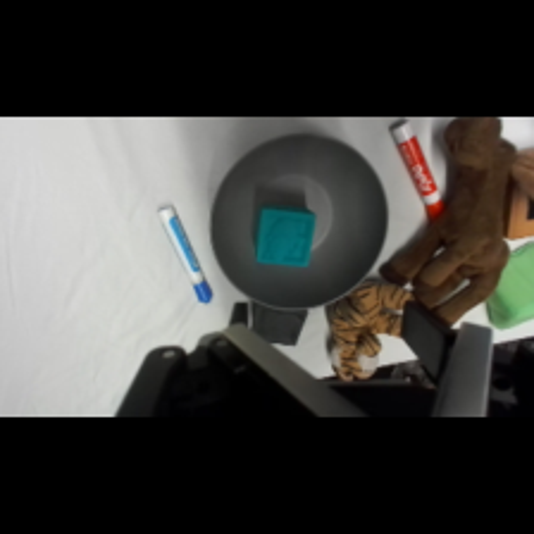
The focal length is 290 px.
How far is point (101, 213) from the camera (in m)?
0.327
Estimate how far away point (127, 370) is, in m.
0.403
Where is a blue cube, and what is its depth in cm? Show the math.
Pixel: (284, 234)
Opposite edges: (286, 208), (286, 265)
Size in the image = 265 - 208 = 57 px
True size ≈ 5.9 cm
Distance = focal length * true size / size in the image = 290 * 5.9 / 57 = 30.0 cm
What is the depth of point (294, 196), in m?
0.325
